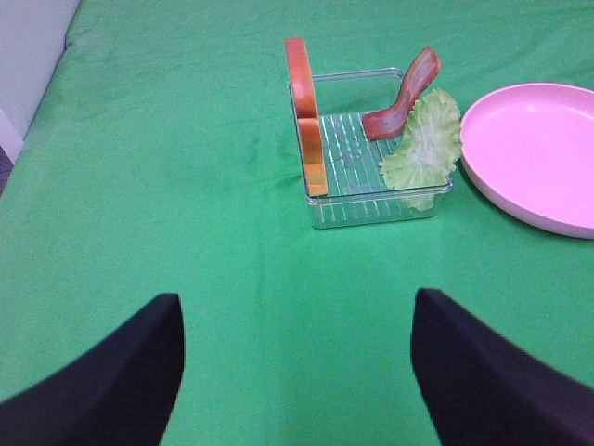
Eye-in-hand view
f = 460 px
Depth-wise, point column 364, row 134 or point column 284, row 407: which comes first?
Between point column 364, row 134 and point column 284, row 407, the one more in the foreground is point column 284, row 407.

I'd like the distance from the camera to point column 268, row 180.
The z-distance from the camera to point column 268, row 180 is 487 mm.

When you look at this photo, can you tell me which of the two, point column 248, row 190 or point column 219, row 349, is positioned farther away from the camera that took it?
Comparing point column 219, row 349 and point column 248, row 190, the more distant object is point column 248, row 190.

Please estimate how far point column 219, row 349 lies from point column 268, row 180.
Going straight from point column 219, row 349 to point column 268, row 180 covers 187 mm.

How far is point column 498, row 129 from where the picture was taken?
From the lens, point column 498, row 129 is about 515 mm away.

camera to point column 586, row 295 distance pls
The camera sees point column 586, row 295 at a depth of 390 mm.

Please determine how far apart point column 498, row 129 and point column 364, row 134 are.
The 3D distance between point column 498, row 129 and point column 364, row 134 comes to 148 mm.

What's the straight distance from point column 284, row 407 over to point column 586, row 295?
Point column 586, row 295 lies at a distance from point column 284, row 407 of about 268 mm.

